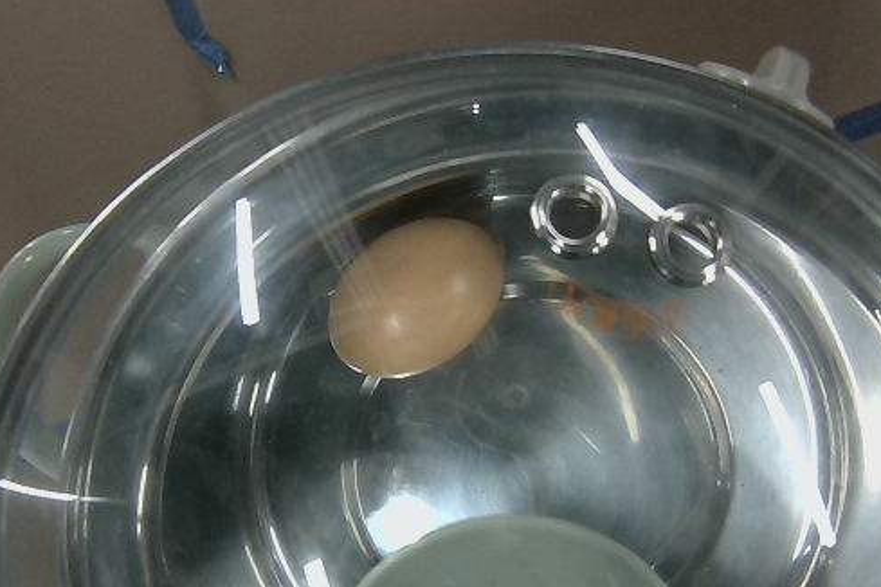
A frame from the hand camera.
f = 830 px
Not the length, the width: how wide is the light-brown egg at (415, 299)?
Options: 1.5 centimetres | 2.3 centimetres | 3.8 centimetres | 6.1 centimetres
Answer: 6.1 centimetres
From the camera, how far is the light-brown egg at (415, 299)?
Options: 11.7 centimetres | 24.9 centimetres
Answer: 24.9 centimetres
